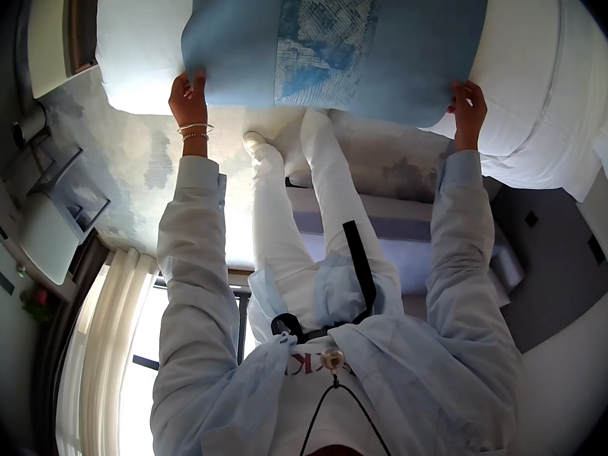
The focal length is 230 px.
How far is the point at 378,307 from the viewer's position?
414mm

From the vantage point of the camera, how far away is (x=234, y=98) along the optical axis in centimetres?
37.2

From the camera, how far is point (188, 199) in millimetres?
295

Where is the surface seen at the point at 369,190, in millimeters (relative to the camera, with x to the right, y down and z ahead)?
(384, -219, 1319)

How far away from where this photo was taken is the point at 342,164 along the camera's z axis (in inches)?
28.24

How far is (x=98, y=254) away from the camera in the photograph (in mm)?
1720

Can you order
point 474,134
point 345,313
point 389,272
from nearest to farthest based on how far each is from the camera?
point 474,134, point 345,313, point 389,272

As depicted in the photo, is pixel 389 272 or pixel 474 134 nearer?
pixel 474 134

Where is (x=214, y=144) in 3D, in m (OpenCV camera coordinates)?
(-0.475, -0.444, 1.124)

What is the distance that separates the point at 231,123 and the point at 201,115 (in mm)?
778

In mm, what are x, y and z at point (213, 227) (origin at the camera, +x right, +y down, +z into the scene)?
(-131, -1, 322)

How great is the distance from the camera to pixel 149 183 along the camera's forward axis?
1.20 m

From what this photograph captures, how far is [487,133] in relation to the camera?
15.89 inches

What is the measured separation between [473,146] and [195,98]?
1.486ft

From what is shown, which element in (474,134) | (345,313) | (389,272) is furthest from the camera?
(389,272)

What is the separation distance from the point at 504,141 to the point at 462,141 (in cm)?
28.7

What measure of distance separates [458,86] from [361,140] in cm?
79.7

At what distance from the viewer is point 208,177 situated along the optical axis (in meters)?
0.33

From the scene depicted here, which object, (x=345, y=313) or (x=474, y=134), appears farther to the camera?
(x=345, y=313)

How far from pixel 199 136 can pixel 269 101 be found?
0.15 metres

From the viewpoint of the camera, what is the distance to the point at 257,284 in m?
0.54

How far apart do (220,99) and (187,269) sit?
0.31m
